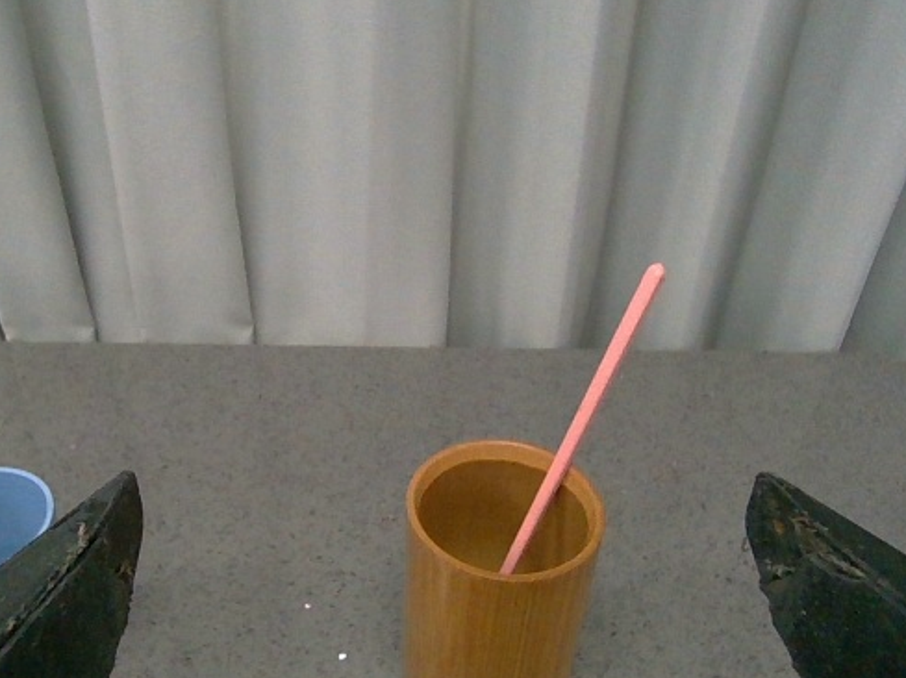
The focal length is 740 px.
The light brown wooden holder at <490, 636> left of the gripper? (yes/no)
No

If we only count the gripper's forward direction, how far is the salmon-pink chopstick at <654, 275> from the fingertips? Tell me briefly.
19.6 cm in the pointing direction.

teleop check: sideways distance from claw to the salmon-pink chopstick at <654, 275>? Reply in plain English.
10.8 cm to the right to line up with the salmon-pink chopstick at <654, 275>.

how far do the fingers have to go forward to get to the light brown wooden holder at <490, 636>
Answer in a sentence.
I'd say 11.7 cm.

